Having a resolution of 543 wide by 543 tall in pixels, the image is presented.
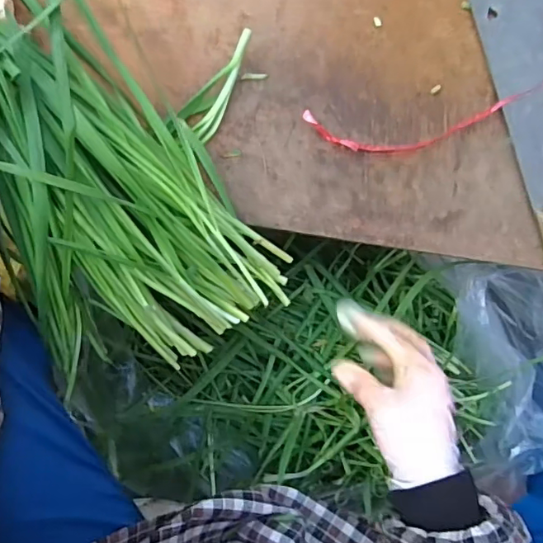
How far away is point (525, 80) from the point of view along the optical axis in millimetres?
475

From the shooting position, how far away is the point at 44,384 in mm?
397

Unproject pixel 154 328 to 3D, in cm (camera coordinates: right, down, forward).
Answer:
(-9.3, 4.6, 40.4)

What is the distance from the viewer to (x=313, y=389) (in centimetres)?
54.0

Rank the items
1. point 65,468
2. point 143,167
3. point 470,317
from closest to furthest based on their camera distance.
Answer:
1. point 143,167
2. point 65,468
3. point 470,317

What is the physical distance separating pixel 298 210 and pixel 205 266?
0.096m

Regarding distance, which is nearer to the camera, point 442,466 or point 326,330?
point 442,466

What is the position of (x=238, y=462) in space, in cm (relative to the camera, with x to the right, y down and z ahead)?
(-3.6, 20.7, 55.8)

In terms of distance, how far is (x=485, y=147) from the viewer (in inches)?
18.34

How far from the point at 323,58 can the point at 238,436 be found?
0.390m

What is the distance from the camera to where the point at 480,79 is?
469 millimetres

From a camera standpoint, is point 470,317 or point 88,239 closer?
point 88,239

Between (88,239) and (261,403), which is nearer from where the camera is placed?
(88,239)

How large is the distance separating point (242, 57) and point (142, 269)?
188 mm

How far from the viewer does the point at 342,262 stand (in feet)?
1.870

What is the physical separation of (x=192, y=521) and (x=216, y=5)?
42.5 cm

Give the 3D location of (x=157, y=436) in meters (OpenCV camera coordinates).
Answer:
(-0.123, 0.176, 0.546)

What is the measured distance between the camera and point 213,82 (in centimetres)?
41.3

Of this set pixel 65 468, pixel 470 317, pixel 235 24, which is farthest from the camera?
pixel 470 317

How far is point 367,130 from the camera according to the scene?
0.445 metres

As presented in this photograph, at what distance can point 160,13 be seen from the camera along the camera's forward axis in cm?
41.3

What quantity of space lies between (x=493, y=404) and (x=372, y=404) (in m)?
0.232

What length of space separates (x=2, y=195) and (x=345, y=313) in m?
0.291
